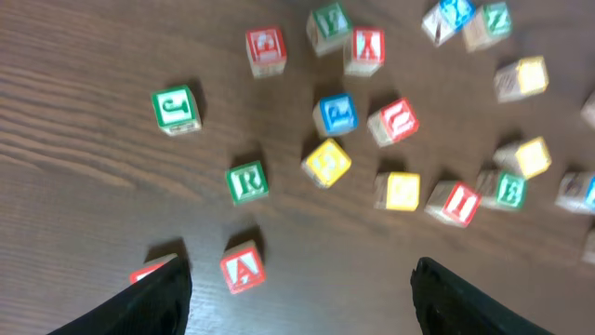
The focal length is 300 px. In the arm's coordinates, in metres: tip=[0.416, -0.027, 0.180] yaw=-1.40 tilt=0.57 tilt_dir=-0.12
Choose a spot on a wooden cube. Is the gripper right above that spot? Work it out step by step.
Wooden cube: at (327, 163)
Where the gripper would land: (261, 221)
Gap right in the image ≈ 0.054 m
Gap up in the image ≈ 0.053 m
Image right, in the arm's axes = (cos(yaw), sin(yaw)) = (cos(-1.40), sin(-1.40)) = (0.170, -0.985)
Image up, in the arm's axes = (-sin(yaw), cos(yaw)) = (0.985, 0.170)
Move = gap right · image right + gap up · image up = 0.054 · (0.170, -0.985) + 0.053 · (0.985, 0.170) = (0.061, -0.044) m
Target = tip + move = (0.416, -0.027) + (0.061, -0.044) = (0.477, -0.071) m
Distance to move = √(0.061² + (-0.044)²) = 0.075 m
Lined up (within 0.02 m)? 0.075 ≥ 0.02, so no
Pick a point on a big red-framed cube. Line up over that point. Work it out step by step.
Big red-framed cube: at (265, 46)
Where the gripper would land: (261, 221)
Gap right in the image ≈ -0.003 m
Gap up in the image ≈ 0.153 m
Image right, in the arm's axes = (cos(yaw), sin(yaw)) = (cos(-1.40), sin(-1.40)) = (0.170, -0.985)
Image up, in the arm's axes = (-sin(yaw), cos(yaw)) = (0.985, 0.170)
Move = gap right · image right + gap up · image up = -0.003 · (0.170, -0.985) + 0.153 · (0.985, 0.170) = (0.150, 0.029) m
Target = tip + move = (0.416, -0.027) + (0.150, 0.029) = (0.566, 0.002) m
Distance to move = √(0.150² + 0.029²) = 0.153 m
Lined up before moving (within 0.02 m)? 0.153 ≥ 0.02, so no
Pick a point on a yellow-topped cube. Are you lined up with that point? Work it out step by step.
Yellow-topped cube: at (532, 154)
Where the gripper would land: (261, 221)
Gap right in the image ≈ 0.260 m
Gap up in the image ≈ 0.066 m
Image right, in the arm's axes = (cos(yaw), sin(yaw)) = (cos(-1.40), sin(-1.40)) = (0.170, -0.985)
Image up, in the arm's axes = (-sin(yaw), cos(yaw)) = (0.985, 0.170)
Move = gap right · image right + gap up · image up = 0.260 · (0.170, -0.985) + 0.066 · (0.985, 0.170) = (0.109, -0.245) m
Target = tip + move = (0.416, -0.027) + (0.109, -0.245) = (0.525, -0.272) m
Distance to move = √(0.109² + (-0.245)²) = 0.268 m
Lined up (within 0.02 m)? 0.268 ≥ 0.02, so no
